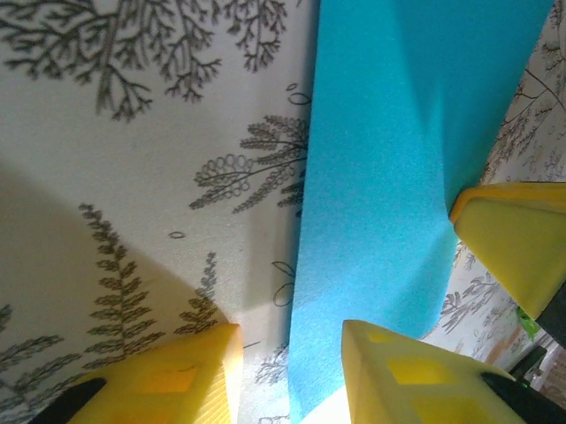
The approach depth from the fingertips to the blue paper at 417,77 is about 3.4 centimeters.
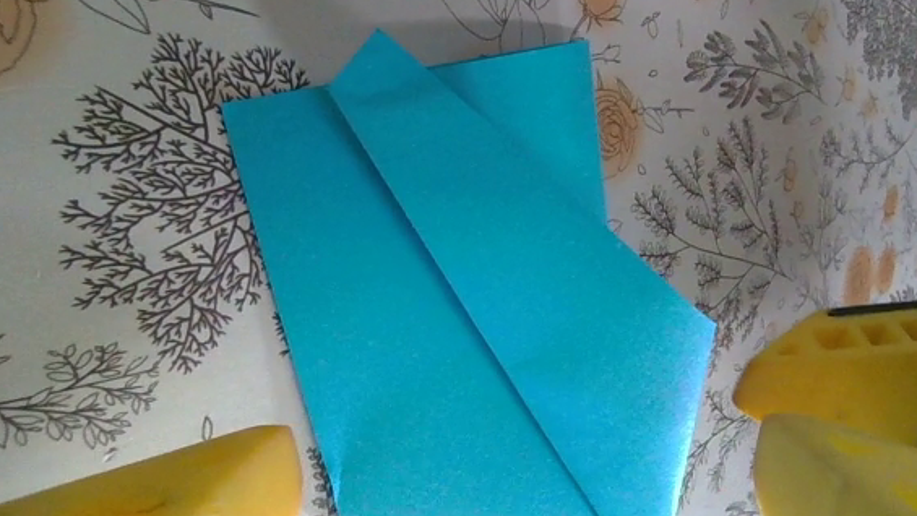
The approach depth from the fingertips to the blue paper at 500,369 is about 5.9 centimeters.
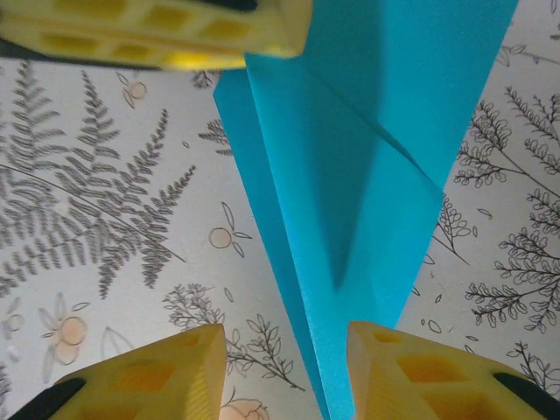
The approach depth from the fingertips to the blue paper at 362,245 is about 3.1 centimeters.
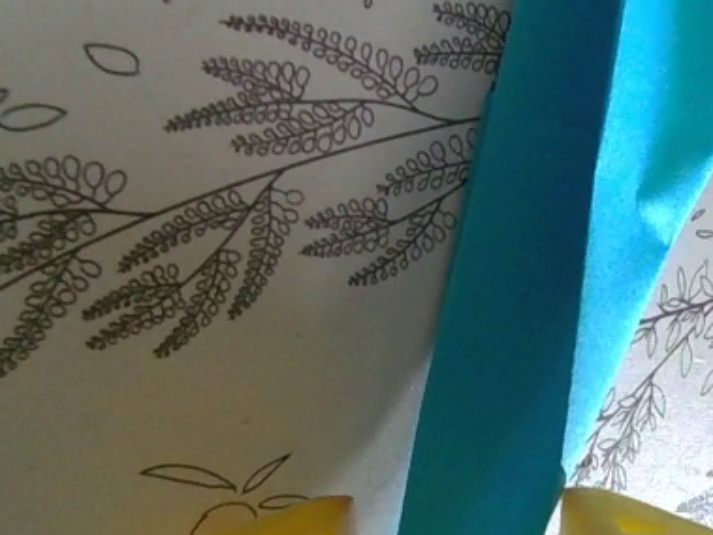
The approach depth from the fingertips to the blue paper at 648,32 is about 4.4 centimeters.
